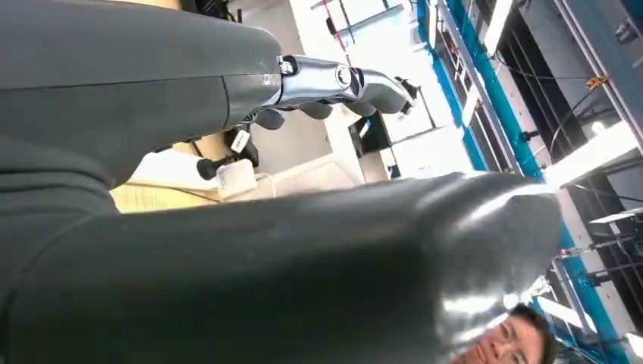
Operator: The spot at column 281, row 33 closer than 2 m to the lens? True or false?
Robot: true
